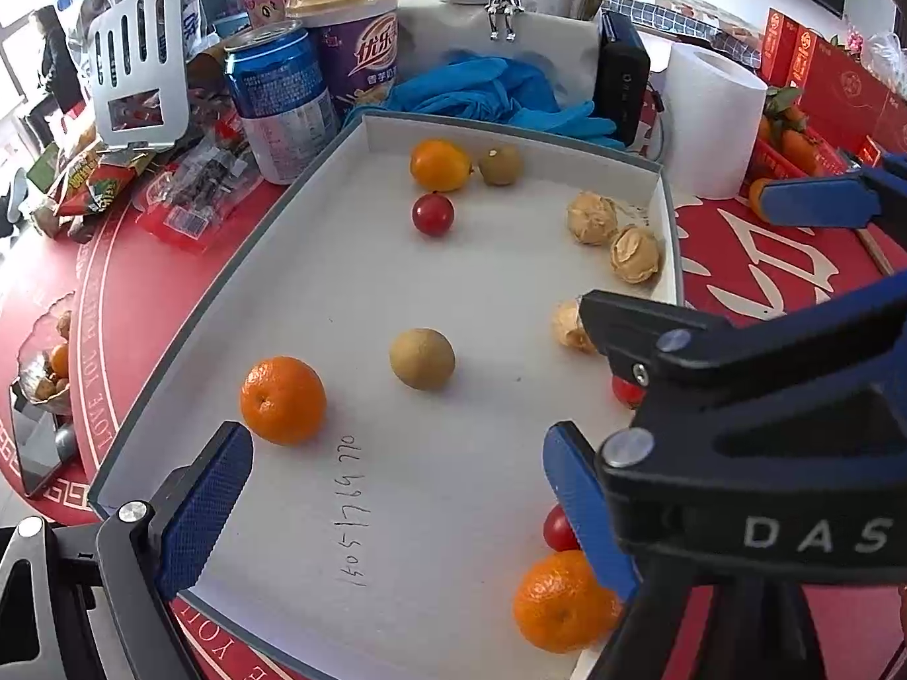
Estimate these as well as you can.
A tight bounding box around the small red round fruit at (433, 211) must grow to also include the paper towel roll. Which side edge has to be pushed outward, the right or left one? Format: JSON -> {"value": "right"}
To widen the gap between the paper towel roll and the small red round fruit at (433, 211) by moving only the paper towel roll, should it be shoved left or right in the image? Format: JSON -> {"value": "right"}
